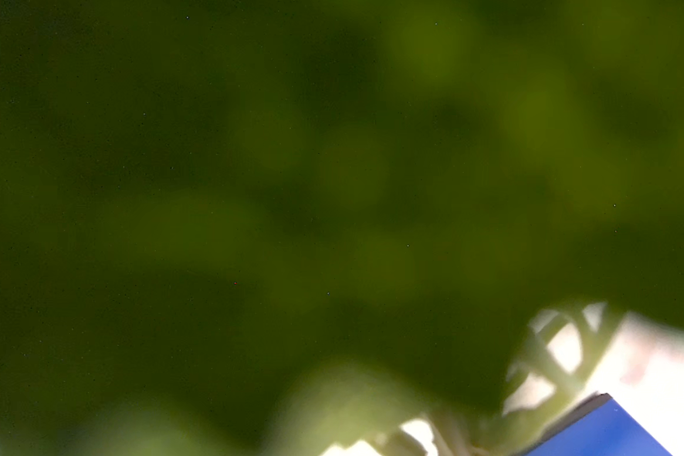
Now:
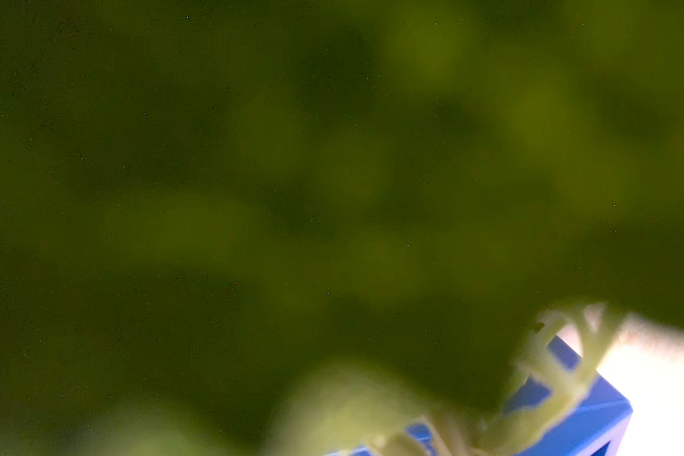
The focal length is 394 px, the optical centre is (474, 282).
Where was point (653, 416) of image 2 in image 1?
out of view
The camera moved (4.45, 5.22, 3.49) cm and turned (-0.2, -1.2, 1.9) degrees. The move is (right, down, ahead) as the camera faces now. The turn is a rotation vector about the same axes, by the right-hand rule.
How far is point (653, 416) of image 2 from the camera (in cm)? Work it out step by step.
In image 1: out of view, so can't triangulate
Depth by eye ≈ 46.2 cm
